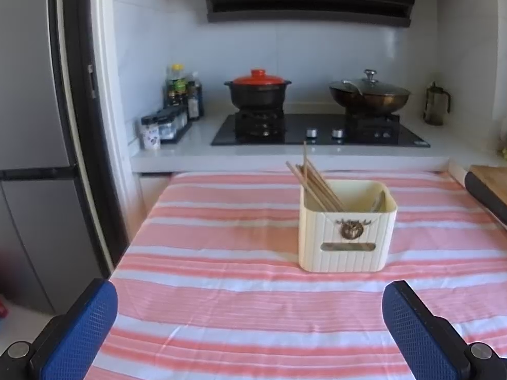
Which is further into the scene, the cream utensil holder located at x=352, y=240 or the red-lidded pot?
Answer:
The red-lidded pot.
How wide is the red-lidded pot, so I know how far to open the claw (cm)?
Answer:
Approx. 19.8 centimeters.
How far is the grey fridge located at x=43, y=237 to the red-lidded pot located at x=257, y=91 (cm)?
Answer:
Approx. 100.4 centimeters.
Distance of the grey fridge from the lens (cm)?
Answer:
Approx. 107.3 centimeters.
